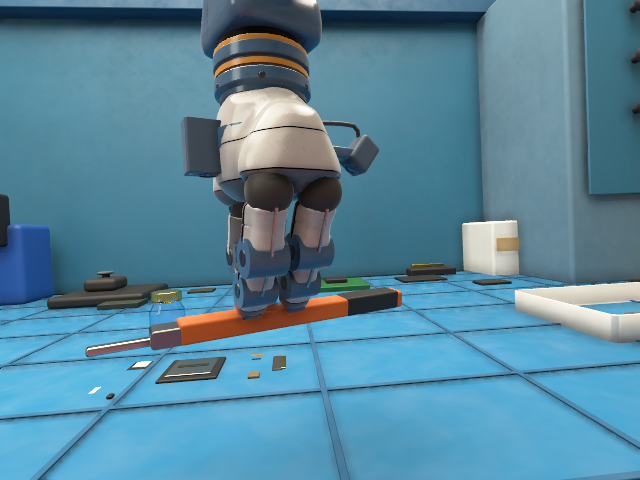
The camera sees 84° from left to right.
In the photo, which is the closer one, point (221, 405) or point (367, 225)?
point (221, 405)

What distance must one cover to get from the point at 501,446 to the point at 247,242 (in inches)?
8.89

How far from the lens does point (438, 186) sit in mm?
1218

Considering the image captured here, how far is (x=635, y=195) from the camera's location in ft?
2.863

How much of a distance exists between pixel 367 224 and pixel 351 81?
484 millimetres

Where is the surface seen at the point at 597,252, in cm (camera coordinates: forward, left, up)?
(86.6, -68.2, -3.1)

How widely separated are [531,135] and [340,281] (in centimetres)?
66.8

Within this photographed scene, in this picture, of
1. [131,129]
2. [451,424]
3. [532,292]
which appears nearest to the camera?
[451,424]

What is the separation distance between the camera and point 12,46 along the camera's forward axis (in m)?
1.085

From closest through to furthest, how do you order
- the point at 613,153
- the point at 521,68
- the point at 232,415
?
the point at 232,415, the point at 613,153, the point at 521,68

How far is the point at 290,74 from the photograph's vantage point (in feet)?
0.656

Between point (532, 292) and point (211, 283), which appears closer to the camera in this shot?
point (532, 292)

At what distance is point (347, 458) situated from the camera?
240mm

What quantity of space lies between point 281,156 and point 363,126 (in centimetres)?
108.9

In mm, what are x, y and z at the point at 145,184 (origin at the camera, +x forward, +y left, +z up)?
(1128, 559, 178)

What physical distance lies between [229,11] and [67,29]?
4.232 feet

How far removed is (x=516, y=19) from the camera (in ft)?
3.337

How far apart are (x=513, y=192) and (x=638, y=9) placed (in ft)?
1.604

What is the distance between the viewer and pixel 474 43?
122.2cm

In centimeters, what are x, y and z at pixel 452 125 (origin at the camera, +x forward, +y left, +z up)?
(121.9, -45.9, 39.6)

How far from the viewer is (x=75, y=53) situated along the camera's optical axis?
3.616 feet

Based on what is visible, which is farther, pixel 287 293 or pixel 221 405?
pixel 221 405

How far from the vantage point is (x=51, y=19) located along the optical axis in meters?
1.094
